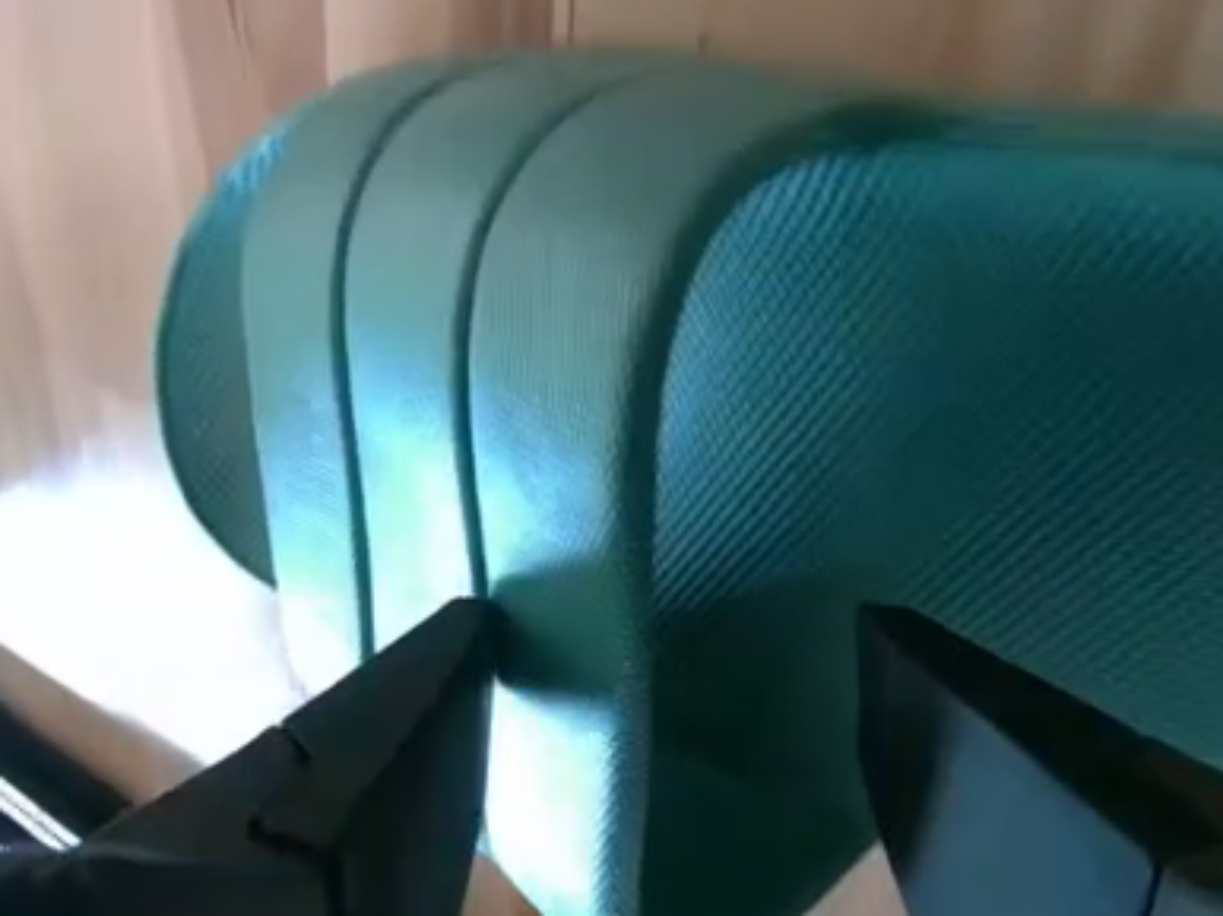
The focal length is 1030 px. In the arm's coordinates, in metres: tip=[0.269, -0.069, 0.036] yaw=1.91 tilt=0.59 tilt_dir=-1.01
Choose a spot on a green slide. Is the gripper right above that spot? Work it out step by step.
Green slide: pixel (831, 350)
Spot straight below the gripper: (692, 654)
Offset right in the picture ≈ 0.002 m
Offset up in the picture ≈ 0.026 m
Picture right, in the arm's axes = (cos(yaw), sin(yaw)) = (cos(1.91), sin(1.91)) = (-0.333, 0.943)
Picture up, in the arm's axes = (-sin(yaw), cos(yaw)) = (-0.943, -0.333)
Move = offset right * picture right + offset up * picture up = 0.002 * (-0.333, 0.943) + 0.026 * (-0.943, -0.333) = (-0.025, -0.007) m
New position = tip + move = (0.269, -0.069) + (-0.025, -0.007) = (0.244, -0.076) m
Length of the move = sqrt((-0.025)^2 + (-0.007)^2) = 0.026 m
Lined up (within 0.02 m)? 0.026 >= 0.02, so no
